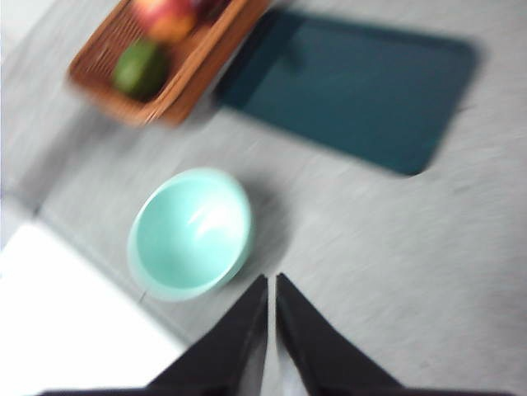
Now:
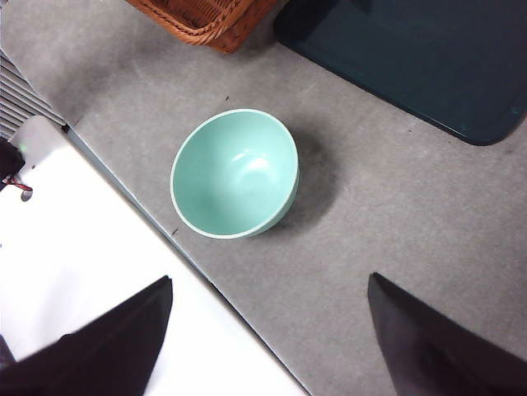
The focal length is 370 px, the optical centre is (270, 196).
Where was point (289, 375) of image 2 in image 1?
out of view
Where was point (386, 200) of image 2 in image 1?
[336, 236]
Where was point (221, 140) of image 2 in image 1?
[177, 202]
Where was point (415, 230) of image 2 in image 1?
[365, 261]
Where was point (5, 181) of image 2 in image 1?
out of view
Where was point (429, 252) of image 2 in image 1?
[380, 280]
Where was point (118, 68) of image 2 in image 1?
[77, 147]
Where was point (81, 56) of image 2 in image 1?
[42, 141]
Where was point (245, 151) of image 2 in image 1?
[202, 209]
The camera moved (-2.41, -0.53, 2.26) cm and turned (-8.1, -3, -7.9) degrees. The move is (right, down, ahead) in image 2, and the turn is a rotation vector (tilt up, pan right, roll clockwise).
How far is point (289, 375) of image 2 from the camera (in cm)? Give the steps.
Match in image 1: out of view, so can't triangulate
Depth ≈ 30.8 cm
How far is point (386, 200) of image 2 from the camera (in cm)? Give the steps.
Match in image 1: (336, 236)
Lens distortion: small
Corrected for the turn = (336, 236) rotated by (8.1, 3, 7.9) degrees = (353, 194)
Shift in x = 353 − 386 = -33 px
Pixels from centre = 353 − 270 = 83 px
Depth = (focal length × move right − pixels from centre × move ahead) / shift = (370 × (-2.41) − 83 × 2.26) / (-33) = (-891.7 − 187.58) / (-33) = -1079.28 / (-33) = 32.7 cm
